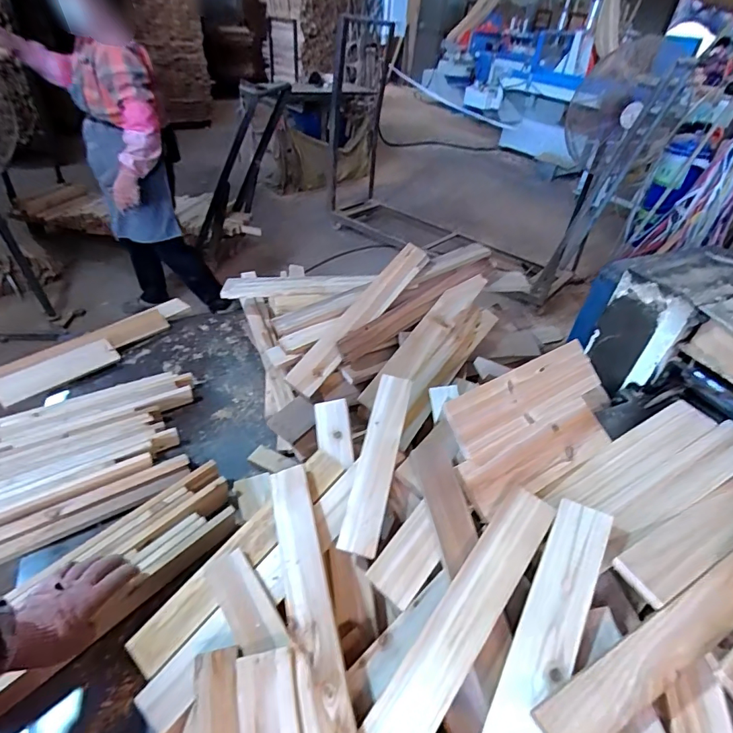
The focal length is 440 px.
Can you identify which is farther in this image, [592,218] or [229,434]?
[592,218]

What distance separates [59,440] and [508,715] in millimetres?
857

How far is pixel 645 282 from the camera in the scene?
0.701 metres

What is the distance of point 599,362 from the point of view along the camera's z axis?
814 millimetres

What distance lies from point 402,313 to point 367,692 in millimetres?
621

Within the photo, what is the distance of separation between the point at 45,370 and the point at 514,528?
3.479ft

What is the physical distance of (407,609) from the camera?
1.686ft

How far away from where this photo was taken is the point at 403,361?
2.758ft

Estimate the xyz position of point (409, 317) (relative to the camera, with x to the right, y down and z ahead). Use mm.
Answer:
(88, -100, 886)

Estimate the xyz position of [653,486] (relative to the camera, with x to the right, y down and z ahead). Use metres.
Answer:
(0.381, 0.159, 0.582)

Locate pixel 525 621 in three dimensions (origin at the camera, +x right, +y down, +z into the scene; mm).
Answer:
(175, 281, 484)

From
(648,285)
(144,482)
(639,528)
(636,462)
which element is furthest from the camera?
(144,482)

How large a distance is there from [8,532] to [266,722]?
22.25 inches

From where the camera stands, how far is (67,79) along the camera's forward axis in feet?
5.930

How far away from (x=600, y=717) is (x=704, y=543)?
246 mm

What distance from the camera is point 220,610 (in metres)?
0.513

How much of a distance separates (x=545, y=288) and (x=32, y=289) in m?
2.718

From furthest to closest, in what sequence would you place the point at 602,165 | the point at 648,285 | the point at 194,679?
the point at 602,165 → the point at 648,285 → the point at 194,679

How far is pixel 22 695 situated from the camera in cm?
57.5

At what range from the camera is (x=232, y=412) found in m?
0.992

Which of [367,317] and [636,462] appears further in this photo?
[367,317]

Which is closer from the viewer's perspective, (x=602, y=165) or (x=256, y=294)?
(x=256, y=294)

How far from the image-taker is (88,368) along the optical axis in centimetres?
105.3
